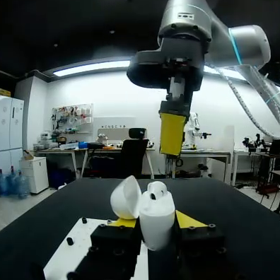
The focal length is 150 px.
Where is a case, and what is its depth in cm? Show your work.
Position in the image: (156, 220)
Edge pixels: (138, 215), (175, 215)
Size in the image = 175 − 138 = 37 px
True size ≈ 2.7 cm
Depth = focal length × true size / size in the image = 150 × 2.7 / 37 = 10.9 cm
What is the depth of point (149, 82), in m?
0.200
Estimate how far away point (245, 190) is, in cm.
254.2
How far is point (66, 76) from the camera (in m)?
2.781
